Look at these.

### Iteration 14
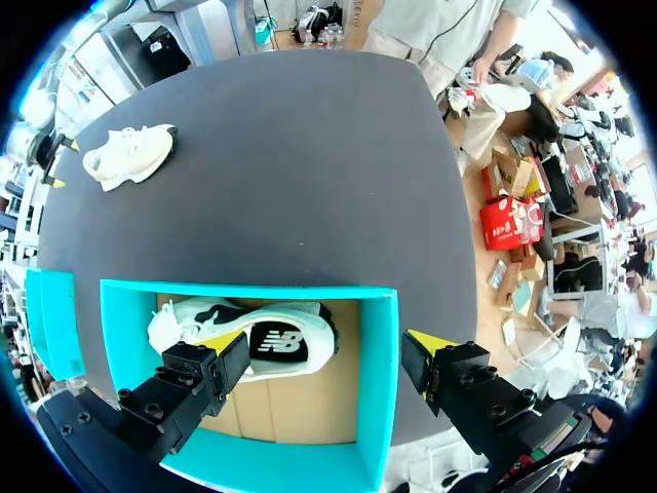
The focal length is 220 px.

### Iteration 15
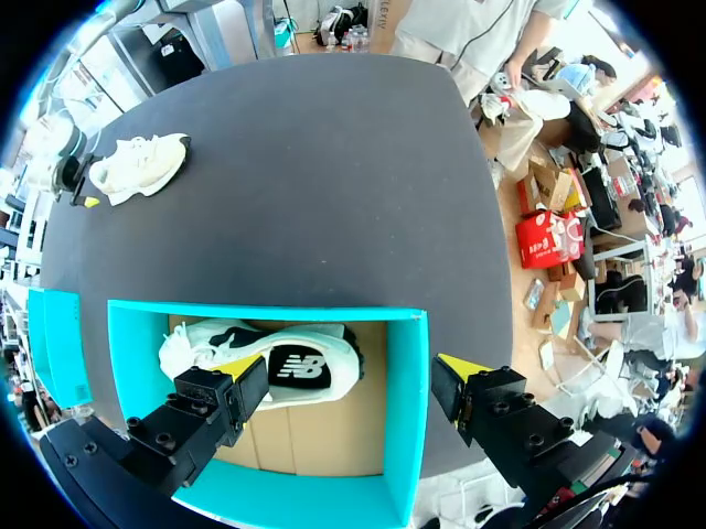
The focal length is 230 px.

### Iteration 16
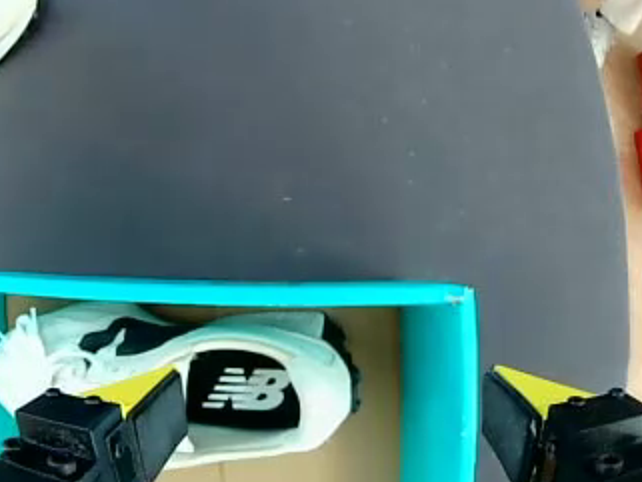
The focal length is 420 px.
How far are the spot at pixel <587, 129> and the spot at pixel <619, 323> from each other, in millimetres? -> 195 mm
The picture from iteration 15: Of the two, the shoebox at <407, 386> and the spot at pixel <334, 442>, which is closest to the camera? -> The shoebox at <407, 386>
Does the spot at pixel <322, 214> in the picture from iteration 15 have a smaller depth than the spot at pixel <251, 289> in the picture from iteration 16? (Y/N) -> N
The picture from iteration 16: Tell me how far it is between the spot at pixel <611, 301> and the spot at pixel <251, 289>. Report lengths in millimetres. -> 343 mm
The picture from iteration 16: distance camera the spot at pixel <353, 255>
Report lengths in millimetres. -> 332 mm
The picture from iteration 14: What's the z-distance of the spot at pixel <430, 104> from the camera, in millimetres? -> 407 mm
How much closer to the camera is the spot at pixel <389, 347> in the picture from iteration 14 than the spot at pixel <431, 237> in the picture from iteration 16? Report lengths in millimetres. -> 147 mm
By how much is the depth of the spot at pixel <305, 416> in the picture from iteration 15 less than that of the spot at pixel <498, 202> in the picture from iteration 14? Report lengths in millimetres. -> 707 mm
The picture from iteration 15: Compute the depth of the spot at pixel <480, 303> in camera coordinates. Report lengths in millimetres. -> 341 mm
